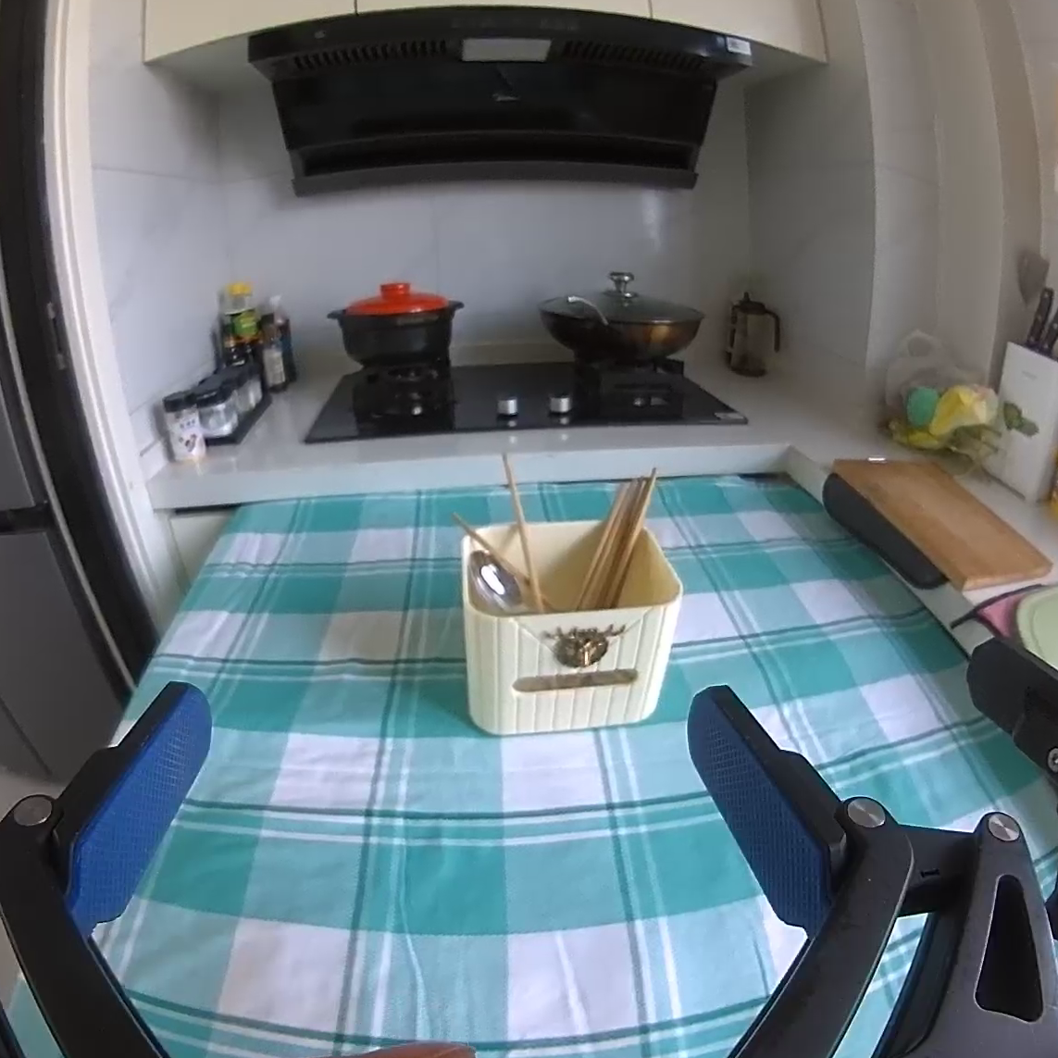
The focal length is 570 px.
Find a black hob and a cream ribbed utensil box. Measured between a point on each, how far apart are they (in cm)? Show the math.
Black hob: pixel (412, 399), depth ≈ 100.2 cm
Cream ribbed utensil box: pixel (566, 671), depth ≈ 40.7 cm
Difference in the image plane ≈ 36.5 cm
Depth difference = 100.2 - 40.7 = 59.5 cm
Straight-line distance = √(difference in the image plane² + depth difference²) = √(36.5² + 59.5²) = 69.8 cm
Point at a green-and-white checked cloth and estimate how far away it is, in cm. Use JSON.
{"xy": [370, 871], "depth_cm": 33.8}
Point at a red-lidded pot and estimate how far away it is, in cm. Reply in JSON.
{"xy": [402, 324], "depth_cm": 94.0}
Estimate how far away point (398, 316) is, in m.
0.929
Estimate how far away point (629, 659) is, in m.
0.404
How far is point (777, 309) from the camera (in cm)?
108.9
